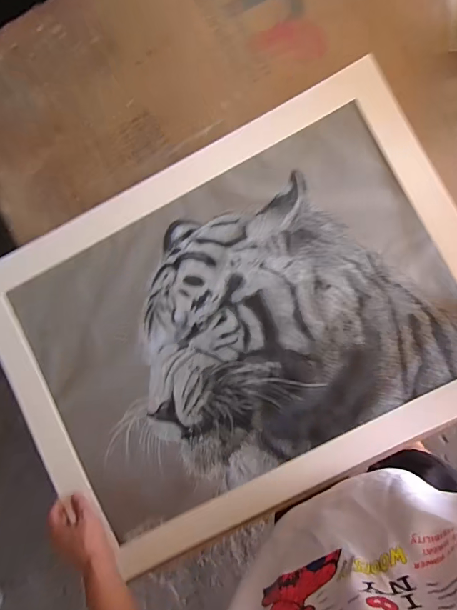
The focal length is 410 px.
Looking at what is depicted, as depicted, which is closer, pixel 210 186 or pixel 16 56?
pixel 210 186

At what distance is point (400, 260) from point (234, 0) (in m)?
0.526

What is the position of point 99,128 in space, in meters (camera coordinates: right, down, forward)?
(-0.214, -0.298, 0.729)

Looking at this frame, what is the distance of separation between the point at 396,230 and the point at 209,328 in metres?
0.337

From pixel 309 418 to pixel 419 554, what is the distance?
0.262 meters

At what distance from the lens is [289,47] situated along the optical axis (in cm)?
69.1

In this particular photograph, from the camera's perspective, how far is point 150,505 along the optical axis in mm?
655

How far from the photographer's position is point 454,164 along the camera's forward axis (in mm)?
621

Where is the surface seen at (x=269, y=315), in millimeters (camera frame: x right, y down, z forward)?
(70, 18, 653)

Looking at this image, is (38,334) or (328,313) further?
(38,334)

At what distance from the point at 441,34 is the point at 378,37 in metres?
0.098

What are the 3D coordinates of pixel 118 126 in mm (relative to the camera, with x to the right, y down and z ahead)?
(-181, -302, 727)

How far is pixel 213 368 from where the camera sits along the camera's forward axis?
0.664 metres

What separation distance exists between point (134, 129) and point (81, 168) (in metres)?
0.113

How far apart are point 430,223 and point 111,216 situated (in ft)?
1.671

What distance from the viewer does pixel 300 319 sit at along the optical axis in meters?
0.646

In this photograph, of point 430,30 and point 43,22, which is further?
point 43,22

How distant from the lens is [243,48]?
27.71 inches

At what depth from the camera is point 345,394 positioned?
0.626m

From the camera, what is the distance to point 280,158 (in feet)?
2.172

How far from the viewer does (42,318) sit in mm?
706
